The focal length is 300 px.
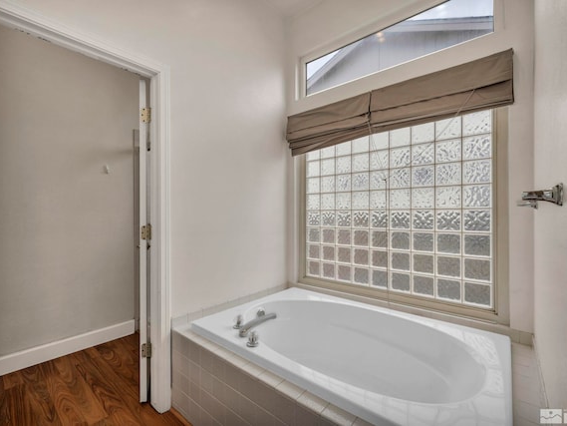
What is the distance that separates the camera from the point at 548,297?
3.47 ft

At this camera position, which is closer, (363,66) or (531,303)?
(531,303)

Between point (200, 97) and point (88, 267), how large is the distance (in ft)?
5.78

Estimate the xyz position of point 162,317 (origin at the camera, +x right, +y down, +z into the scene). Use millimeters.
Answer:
(-714, 619, 1742)

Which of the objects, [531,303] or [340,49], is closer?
[531,303]

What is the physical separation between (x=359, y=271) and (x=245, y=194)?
1.05 metres

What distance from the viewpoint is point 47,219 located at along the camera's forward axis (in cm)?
227

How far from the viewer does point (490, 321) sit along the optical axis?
1700 mm

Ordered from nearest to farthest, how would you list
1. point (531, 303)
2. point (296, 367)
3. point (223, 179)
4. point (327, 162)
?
point (296, 367) < point (531, 303) < point (223, 179) < point (327, 162)

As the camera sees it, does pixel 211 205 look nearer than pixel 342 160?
Yes

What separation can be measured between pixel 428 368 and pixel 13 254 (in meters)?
2.84

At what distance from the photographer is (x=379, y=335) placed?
6.12 feet

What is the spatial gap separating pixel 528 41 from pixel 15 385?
12.2ft

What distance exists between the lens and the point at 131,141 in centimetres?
276

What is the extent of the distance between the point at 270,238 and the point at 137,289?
145cm

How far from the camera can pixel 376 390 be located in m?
1.72

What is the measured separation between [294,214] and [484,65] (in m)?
1.63

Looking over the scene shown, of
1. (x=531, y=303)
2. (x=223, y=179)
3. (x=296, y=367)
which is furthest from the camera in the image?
(x=223, y=179)

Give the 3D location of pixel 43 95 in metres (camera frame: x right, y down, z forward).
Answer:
(-1.84, -0.90, 2.25)

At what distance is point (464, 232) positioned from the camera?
1803mm

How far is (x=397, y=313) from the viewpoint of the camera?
1884 millimetres

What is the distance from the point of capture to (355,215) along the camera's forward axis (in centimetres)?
228

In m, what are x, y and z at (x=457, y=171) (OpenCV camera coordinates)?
(1.07, -0.26, 1.82)
